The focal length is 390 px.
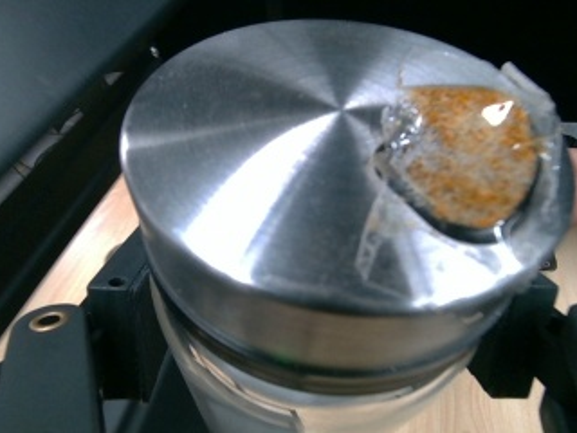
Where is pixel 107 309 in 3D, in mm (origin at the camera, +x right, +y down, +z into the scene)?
(-35, 18, 72)

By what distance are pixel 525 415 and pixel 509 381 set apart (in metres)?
0.296

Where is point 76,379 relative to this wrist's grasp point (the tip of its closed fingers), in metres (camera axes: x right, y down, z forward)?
(-0.032, 0.017, -0.059)

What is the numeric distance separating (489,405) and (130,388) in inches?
13.05

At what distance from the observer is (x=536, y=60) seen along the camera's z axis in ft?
1.637

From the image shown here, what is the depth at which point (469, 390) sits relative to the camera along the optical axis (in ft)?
1.082

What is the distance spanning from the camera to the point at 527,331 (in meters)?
0.081

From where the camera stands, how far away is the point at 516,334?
81 millimetres

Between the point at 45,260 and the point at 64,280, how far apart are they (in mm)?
35

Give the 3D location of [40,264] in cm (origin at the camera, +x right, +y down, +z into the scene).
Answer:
(-28.0, 5.4, 42.0)

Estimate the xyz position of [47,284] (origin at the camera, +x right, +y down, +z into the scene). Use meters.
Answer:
(-0.268, 0.075, 0.414)

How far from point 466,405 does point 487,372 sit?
284 millimetres

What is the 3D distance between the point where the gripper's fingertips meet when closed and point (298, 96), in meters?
0.054

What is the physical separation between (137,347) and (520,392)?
3.12 inches

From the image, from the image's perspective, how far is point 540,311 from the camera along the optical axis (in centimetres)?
7.9

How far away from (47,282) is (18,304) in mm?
35

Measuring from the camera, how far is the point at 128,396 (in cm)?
7.8

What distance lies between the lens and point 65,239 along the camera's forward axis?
45.2 centimetres

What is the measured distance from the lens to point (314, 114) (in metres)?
0.065

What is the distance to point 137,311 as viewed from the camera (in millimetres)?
74
